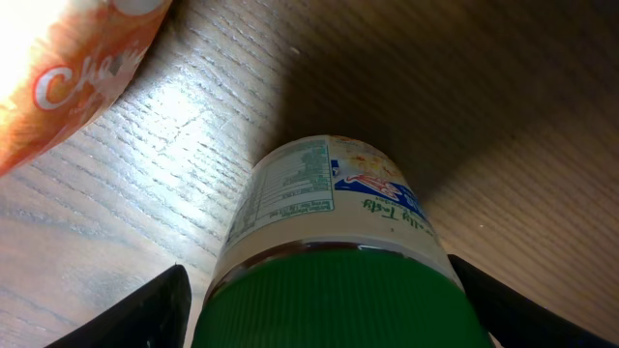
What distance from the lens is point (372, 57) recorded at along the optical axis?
0.337ft

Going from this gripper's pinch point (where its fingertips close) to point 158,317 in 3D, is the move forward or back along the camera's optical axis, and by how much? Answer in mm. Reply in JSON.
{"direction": "back", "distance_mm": 17}

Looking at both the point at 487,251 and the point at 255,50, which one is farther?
the point at 487,251

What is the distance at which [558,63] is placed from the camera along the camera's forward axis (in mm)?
103

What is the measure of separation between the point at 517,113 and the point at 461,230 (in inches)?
2.10

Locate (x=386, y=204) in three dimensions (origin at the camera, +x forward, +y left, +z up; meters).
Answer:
(0.075, -0.019, -0.008)

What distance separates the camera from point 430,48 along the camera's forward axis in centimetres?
10.1

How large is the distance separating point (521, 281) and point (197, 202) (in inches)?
6.16

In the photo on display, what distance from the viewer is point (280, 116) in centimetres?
11.3

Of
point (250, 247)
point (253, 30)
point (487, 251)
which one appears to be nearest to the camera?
point (250, 247)

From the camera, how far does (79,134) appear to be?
0.383 ft

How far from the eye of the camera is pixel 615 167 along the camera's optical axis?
0.396ft

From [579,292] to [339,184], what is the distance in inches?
6.19

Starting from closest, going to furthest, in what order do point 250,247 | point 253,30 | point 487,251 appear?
point 250,247, point 253,30, point 487,251

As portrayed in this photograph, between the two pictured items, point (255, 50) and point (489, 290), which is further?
point (255, 50)

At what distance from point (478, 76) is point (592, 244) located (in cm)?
10.1

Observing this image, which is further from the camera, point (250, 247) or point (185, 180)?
point (185, 180)

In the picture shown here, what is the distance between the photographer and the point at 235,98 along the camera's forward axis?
0.110 meters

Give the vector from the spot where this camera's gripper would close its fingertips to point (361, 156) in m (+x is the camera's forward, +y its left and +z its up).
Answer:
(0.003, -0.017, 0.040)

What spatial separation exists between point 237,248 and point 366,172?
40mm

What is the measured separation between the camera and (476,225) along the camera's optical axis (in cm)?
13.5

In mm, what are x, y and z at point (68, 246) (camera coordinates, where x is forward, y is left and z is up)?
(143, 110, -34)

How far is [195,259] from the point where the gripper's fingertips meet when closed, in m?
0.073

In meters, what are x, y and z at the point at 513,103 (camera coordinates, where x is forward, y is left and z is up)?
(0.109, -0.073, 0.024)

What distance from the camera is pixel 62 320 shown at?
0.169 meters

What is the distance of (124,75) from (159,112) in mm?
24

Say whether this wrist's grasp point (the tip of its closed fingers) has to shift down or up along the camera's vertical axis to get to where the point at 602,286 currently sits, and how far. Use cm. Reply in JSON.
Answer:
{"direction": "down", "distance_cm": 2.1}
